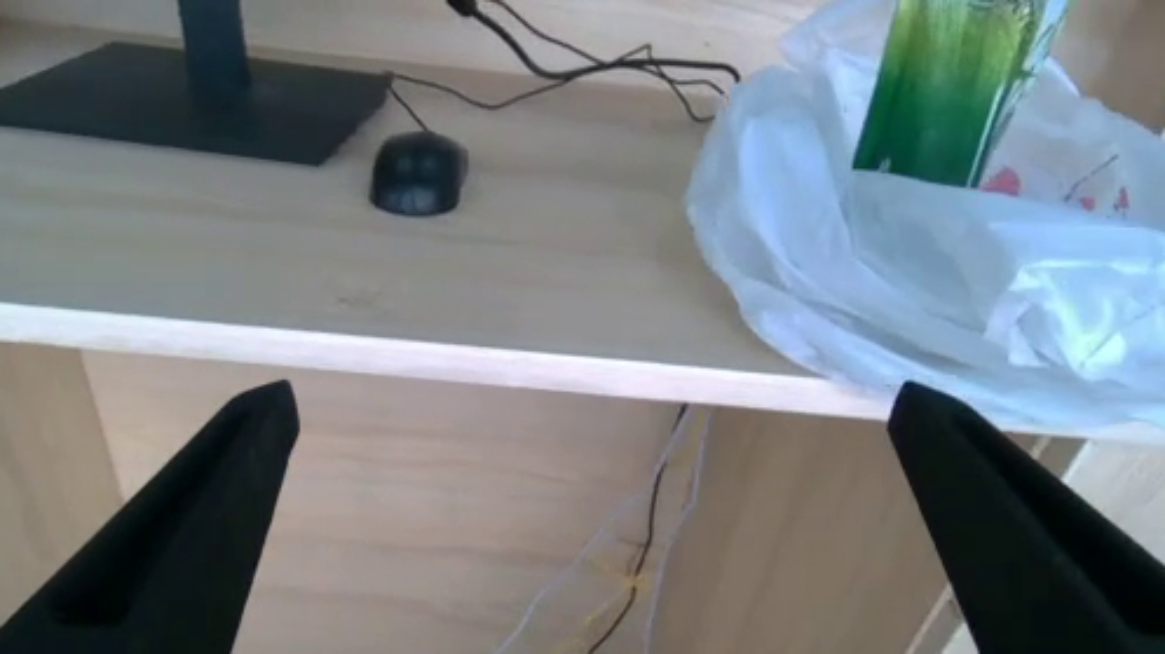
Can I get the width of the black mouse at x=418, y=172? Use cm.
~4.8cm.
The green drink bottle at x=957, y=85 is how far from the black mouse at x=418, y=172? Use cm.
~25.5cm.
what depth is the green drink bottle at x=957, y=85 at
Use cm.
~31.8cm.
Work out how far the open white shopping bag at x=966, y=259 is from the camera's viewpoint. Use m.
~0.250m.
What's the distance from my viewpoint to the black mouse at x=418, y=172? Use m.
~0.399m.
